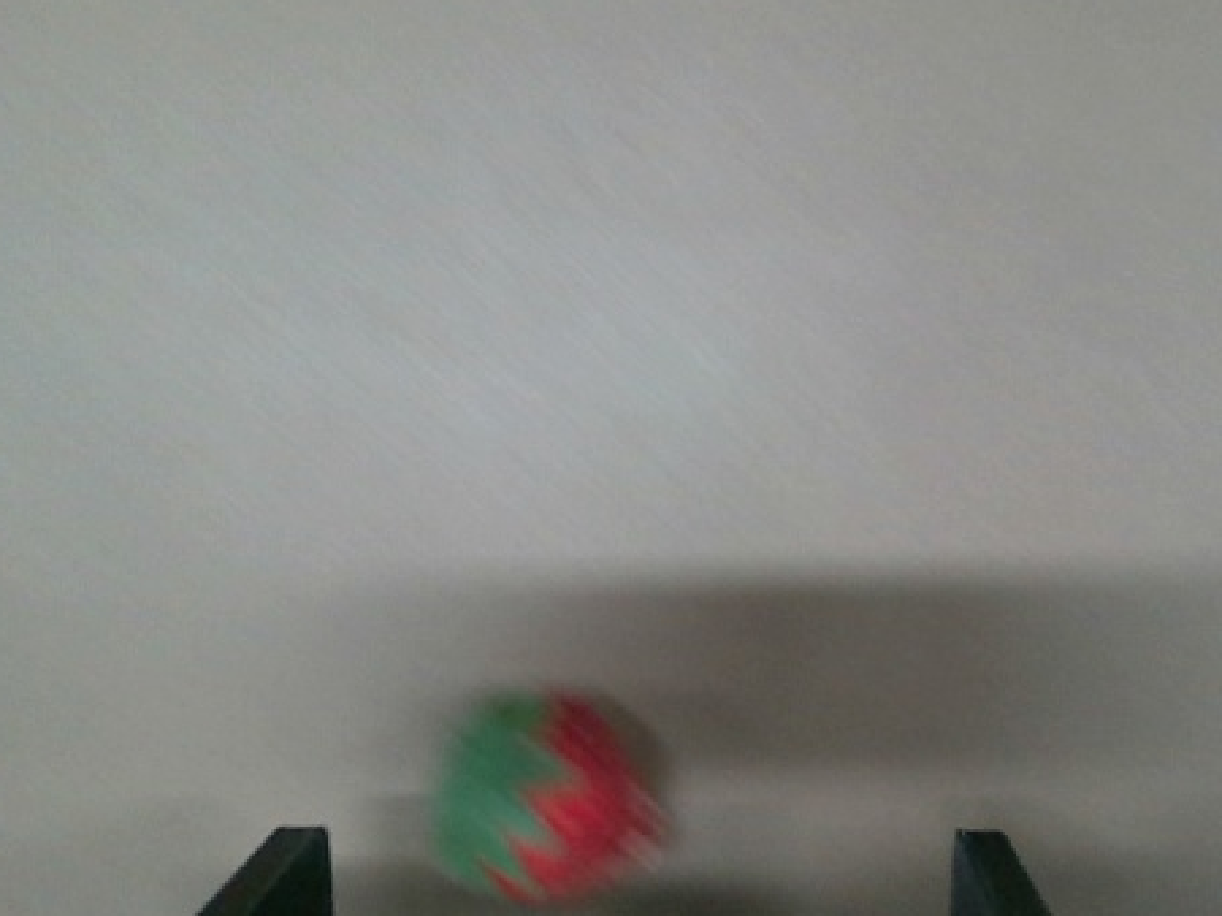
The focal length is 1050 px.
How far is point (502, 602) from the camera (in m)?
0.18
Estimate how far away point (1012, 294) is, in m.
0.18
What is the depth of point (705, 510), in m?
0.18
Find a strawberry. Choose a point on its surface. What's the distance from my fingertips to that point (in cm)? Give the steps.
Where the fingertips would meet: at (644, 853), depth ≈ 16.4 cm
Strawberry: at (548, 795), depth ≈ 16.0 cm
Ahead = object depth - fingertip depth = 16.0 - 16.4 = -0.4 cm
Right of the fingertips ≈ -1.4 cm
Down from the fingertips ≈ -1.1 cm
Total distance = √(ahead² + right² + down²) = √((-0.4)² + (-1.4)² + (-1.1)²) = 1.8 cm
